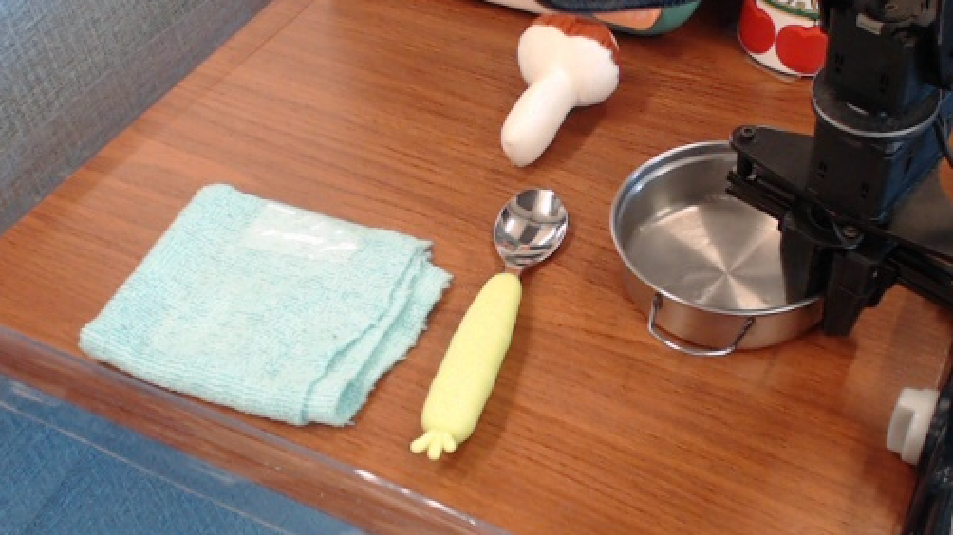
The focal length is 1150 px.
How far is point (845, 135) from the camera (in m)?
0.36
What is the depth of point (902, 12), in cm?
33.9
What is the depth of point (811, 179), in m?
0.40
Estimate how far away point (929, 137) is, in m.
0.39
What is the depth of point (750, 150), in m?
0.42
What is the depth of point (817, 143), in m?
0.39
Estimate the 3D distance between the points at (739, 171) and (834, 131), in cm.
7.7
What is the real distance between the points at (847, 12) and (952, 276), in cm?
10.8
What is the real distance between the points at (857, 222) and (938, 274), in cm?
3.4
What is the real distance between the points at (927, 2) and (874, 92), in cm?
3.0
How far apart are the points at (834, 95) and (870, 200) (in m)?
0.04
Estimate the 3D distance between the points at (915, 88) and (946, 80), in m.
0.01
